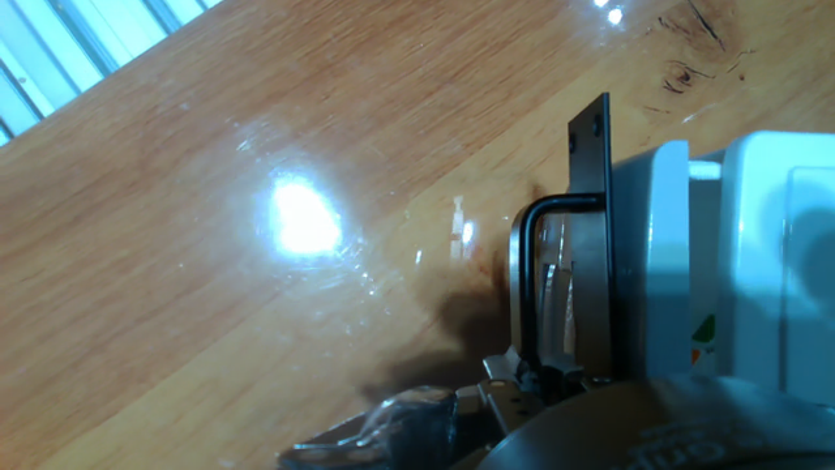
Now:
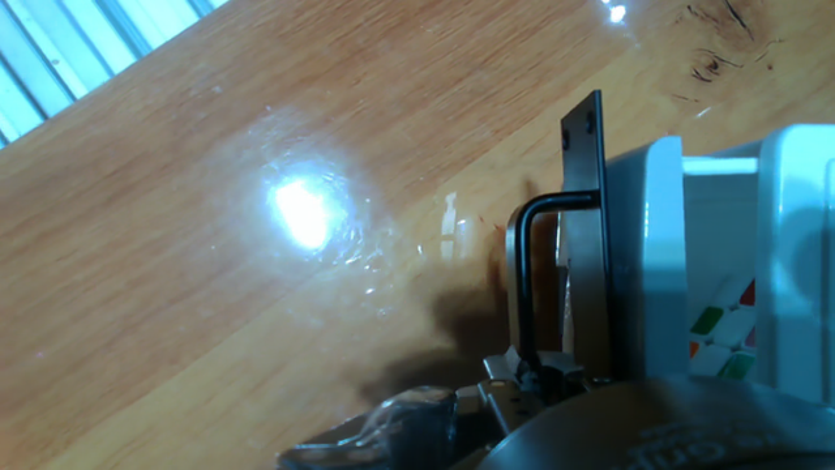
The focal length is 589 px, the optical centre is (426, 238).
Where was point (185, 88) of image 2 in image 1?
[153, 105]
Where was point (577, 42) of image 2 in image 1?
[547, 55]
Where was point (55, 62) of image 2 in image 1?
[22, 80]
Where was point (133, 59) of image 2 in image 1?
[100, 77]
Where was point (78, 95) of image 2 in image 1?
[45, 114]
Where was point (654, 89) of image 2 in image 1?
[625, 101]
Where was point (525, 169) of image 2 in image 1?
[496, 182]
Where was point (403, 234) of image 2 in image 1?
[374, 249]
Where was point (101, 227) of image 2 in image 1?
[67, 246]
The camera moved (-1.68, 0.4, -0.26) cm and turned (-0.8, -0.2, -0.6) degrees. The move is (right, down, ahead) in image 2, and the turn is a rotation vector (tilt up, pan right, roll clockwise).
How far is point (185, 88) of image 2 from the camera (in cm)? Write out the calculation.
Match in image 1: (153, 105)
Lens distortion: small
Corrected for the turn = (153, 105) rotated by (0.8, 0.2, 0.6) degrees = (156, 94)
Parallax in x = 156 - 185 = -29 px
Pixels from centre = 156 - 426 = -270 px
Depth = (focal length * move right - pixels from centre * move ahead) / parallax = (589 * (-1.68) - (-270) * (-0.26)) / (-29) = (-989.52 - 70.2) / (-29) = -1059.72 / (-29) = 36.5 cm
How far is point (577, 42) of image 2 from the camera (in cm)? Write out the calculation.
Match in image 1: (547, 55)
Lens distortion: small
Corrected for the turn = (547, 55) rotated by (0.8, 0.2, 0.6) degrees = (552, 47)
Parallax in x = 552 - 577 = -25 px
Pixels from centre = 552 - 426 = 126 px
Depth = (focal length * move right - pixels from centre * move ahead) / parallax = (589 * (-1.68) - 126 * (-0.26)) / (-25) = (-989.52 - (-32.76)) / (-25) = -956.76 / (-25) = 38.3 cm
